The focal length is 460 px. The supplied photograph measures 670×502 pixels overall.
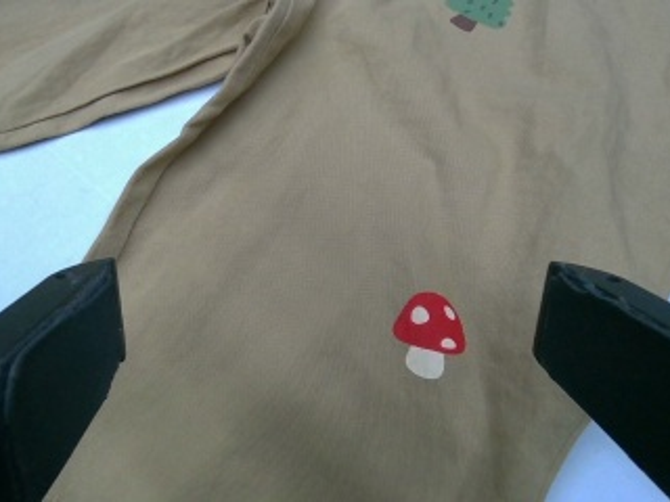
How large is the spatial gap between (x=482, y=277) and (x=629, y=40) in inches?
5.58

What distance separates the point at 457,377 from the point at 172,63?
170 millimetres

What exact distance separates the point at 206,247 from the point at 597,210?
0.470 feet

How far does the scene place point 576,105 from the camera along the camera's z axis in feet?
0.655

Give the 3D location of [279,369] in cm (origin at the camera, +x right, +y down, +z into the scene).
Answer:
(-1.7, 3.7, 14.0)

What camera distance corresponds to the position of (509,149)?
187 mm

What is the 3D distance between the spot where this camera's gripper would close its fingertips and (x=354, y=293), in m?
0.042

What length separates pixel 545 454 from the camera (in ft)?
0.431

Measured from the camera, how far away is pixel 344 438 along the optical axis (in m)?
0.132

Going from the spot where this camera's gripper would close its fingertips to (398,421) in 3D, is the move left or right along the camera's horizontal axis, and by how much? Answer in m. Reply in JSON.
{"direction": "right", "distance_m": 0.021}

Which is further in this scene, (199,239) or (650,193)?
(650,193)

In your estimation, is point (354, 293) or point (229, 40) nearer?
point (354, 293)

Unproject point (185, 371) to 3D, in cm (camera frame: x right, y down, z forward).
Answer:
(-4.6, 3.7, 13.7)

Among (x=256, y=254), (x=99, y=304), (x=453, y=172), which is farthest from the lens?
(x=453, y=172)

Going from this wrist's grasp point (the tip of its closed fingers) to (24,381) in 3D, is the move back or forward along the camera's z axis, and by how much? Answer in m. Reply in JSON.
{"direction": "back", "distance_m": 0.059}

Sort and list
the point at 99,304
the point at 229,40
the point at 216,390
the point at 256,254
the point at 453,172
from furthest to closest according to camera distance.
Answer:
the point at 229,40 → the point at 453,172 → the point at 256,254 → the point at 216,390 → the point at 99,304

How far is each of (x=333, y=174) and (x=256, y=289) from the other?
55 millimetres

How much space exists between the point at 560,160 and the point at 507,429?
0.355 ft

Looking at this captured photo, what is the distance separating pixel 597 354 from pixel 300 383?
8.2cm

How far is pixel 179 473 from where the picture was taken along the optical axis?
0.123 metres

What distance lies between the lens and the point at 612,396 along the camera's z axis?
81 mm

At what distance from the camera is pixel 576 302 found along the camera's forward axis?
87 mm

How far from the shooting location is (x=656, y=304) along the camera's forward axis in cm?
7.9

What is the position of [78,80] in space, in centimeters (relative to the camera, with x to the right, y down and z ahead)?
(-11.1, -7.4, 18.6)

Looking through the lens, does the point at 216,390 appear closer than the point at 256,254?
Yes

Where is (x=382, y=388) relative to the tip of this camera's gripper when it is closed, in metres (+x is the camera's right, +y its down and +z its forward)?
(0.016, 0.035, 0.027)

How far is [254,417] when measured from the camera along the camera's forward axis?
0.434ft
